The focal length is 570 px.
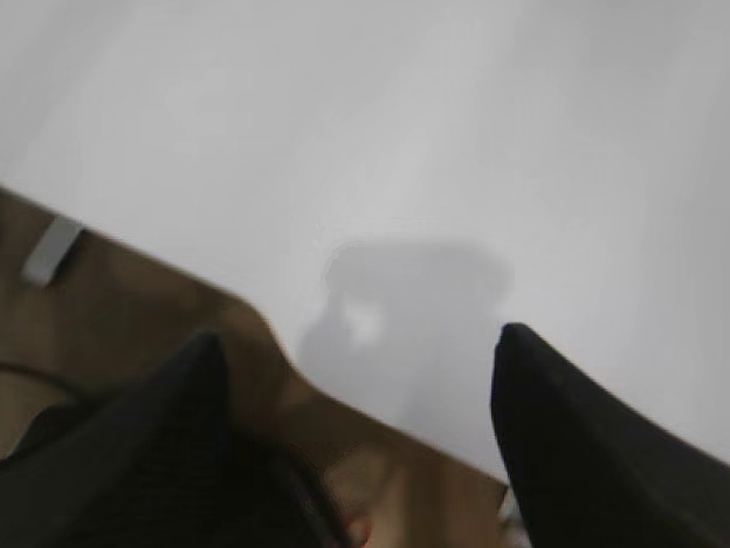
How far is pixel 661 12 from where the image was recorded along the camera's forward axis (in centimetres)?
28.9

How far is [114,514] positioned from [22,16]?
35.4 centimetres

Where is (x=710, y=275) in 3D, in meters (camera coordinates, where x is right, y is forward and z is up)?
(0.155, 0.259, -0.001)

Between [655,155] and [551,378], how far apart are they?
0.220 m

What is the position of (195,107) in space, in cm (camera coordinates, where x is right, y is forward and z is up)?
(-8.9, 30.2, 8.8)

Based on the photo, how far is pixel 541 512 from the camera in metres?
0.099

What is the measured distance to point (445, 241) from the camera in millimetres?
273

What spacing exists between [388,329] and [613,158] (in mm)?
135

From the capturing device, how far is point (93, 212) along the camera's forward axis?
0.294 metres

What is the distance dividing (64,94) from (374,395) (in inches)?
9.16

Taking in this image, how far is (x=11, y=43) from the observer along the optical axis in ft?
1.063

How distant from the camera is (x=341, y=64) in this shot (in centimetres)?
30.0

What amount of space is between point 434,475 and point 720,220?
0.576 feet

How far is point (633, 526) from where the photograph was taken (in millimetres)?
67

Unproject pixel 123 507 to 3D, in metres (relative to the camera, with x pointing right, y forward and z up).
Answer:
(-0.030, 0.072, -0.029)

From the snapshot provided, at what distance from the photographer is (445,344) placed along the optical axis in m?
0.262

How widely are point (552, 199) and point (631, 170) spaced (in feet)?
0.130

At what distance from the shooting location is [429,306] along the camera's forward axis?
0.267 metres
